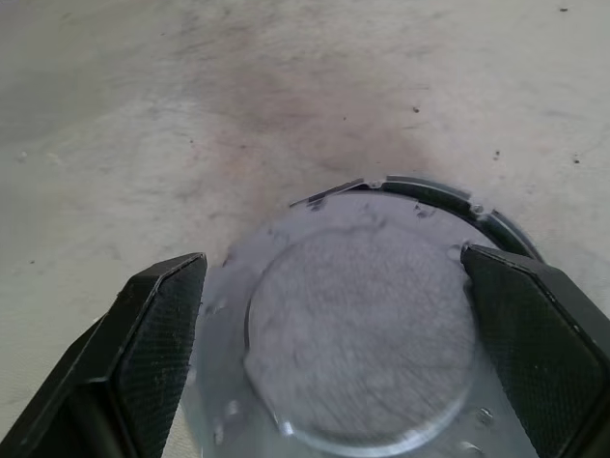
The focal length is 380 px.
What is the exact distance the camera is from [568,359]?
6.3 cm

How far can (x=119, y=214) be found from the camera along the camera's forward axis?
190 mm

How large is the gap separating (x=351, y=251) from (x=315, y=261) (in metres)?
0.01

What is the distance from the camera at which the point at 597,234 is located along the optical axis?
0.14 metres

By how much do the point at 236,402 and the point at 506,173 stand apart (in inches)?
5.51

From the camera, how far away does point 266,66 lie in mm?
237

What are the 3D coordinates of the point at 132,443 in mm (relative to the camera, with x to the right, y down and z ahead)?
(-28, 35, 61)

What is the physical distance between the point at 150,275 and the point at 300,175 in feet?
0.38

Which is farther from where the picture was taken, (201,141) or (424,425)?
(201,141)

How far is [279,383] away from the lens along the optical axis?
8.3 centimetres

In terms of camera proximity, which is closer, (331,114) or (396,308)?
(396,308)

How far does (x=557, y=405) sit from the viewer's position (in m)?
0.06

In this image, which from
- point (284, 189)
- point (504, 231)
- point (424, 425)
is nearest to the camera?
point (424, 425)

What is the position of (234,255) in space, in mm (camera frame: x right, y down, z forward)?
(-20, 8, 108)

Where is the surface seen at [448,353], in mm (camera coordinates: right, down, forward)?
(31, 27, 83)

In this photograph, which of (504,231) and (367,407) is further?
(504,231)

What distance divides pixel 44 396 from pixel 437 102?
19.5cm

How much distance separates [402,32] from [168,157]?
0.522 feet

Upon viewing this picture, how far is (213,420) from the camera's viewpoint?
0.09m

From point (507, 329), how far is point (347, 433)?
0.04 metres

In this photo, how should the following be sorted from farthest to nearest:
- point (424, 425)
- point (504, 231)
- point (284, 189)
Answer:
point (284, 189) → point (504, 231) → point (424, 425)

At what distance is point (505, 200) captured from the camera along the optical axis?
153 mm

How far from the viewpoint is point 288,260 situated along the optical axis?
101 millimetres
